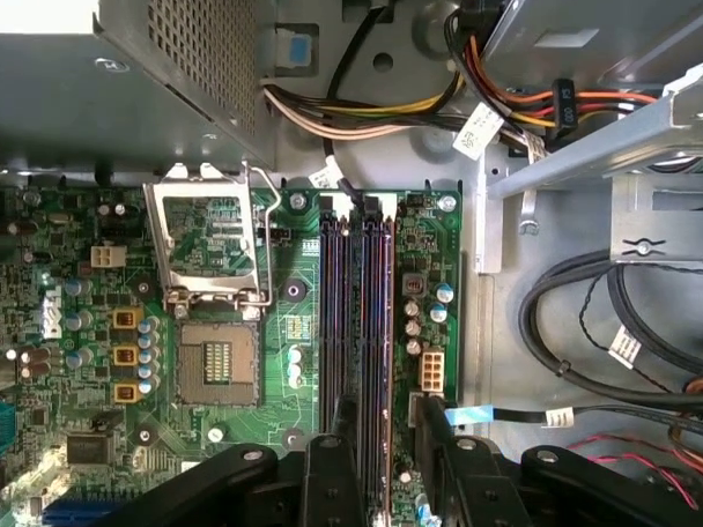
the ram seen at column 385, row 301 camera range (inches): 8.4
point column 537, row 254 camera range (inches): 9.2
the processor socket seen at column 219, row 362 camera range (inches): 8.9
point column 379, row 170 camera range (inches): 9.1
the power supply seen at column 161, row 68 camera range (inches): 4.1
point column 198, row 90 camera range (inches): 5.0
